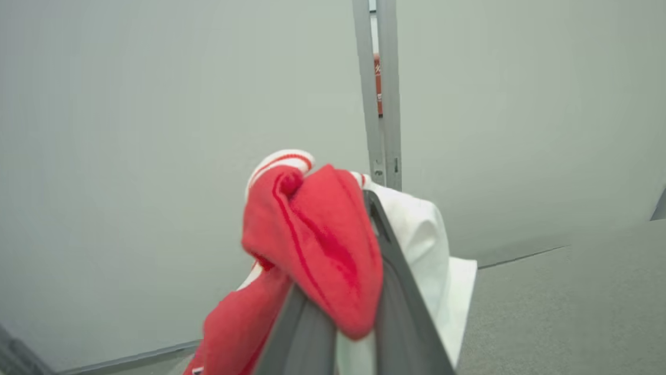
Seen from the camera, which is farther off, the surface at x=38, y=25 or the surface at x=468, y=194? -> The surface at x=468, y=194 is further away.
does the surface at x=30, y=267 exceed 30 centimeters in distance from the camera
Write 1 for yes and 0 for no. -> 1
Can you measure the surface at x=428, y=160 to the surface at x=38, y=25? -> I get 75.7 centimeters.
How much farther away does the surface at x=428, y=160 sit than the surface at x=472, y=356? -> Just about 29.9 centimeters.
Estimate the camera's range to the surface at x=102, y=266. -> 67.4 centimeters, roughly.
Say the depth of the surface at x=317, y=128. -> About 60.1 centimeters.
